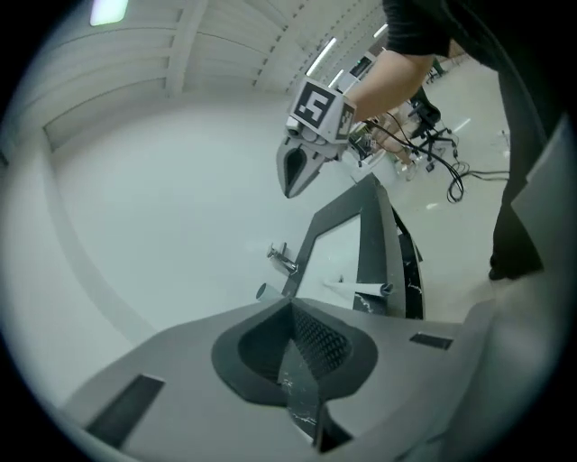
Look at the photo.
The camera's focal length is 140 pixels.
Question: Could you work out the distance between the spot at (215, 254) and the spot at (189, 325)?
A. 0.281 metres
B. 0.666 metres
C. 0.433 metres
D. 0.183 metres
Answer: B

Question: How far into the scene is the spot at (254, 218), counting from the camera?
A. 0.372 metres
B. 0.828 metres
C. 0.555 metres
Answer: B

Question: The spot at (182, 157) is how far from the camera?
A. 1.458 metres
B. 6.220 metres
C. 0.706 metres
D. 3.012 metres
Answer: C

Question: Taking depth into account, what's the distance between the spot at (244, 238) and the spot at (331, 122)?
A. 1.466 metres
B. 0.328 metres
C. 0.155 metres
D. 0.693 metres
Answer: D

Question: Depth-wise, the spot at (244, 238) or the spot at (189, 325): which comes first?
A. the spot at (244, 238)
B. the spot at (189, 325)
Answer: B

